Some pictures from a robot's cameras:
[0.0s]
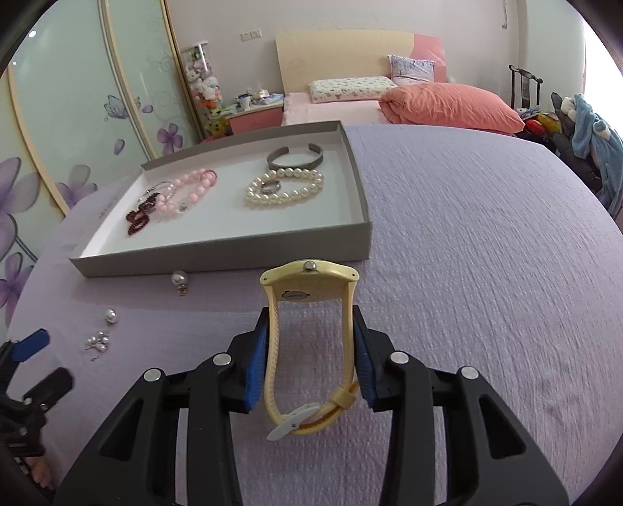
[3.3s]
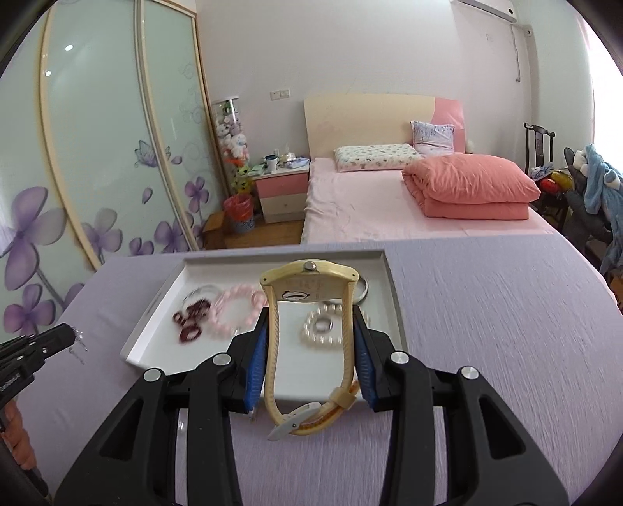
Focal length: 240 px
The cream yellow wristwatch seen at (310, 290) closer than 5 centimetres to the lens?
no

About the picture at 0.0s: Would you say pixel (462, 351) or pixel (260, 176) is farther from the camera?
Farther: pixel (260, 176)

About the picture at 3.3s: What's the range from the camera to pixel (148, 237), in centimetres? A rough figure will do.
The camera is 122 centimetres from pixel (148, 237).

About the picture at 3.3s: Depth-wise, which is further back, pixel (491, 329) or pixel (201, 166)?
pixel (201, 166)

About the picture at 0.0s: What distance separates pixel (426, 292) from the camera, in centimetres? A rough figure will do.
It's 14 centimetres away.

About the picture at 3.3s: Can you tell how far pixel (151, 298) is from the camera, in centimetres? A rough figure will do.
Maybe 35 centimetres.

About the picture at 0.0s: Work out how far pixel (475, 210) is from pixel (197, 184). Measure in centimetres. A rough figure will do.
Just about 32 centimetres.

